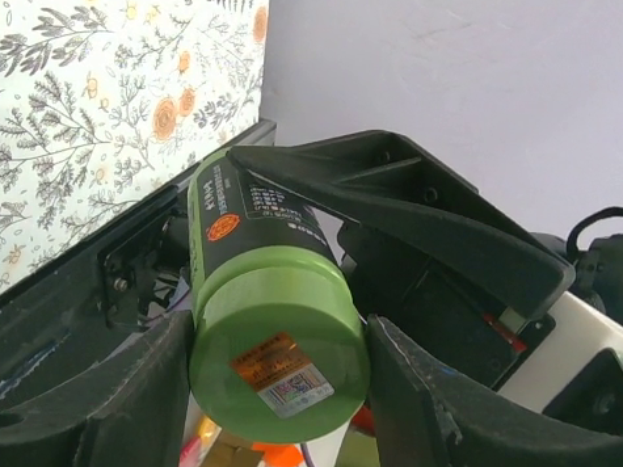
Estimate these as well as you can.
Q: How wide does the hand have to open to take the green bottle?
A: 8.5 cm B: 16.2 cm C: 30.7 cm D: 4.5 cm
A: D: 4.5 cm
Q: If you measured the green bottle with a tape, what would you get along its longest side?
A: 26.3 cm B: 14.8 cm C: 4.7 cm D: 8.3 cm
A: D: 8.3 cm
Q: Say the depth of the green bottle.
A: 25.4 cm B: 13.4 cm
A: B: 13.4 cm
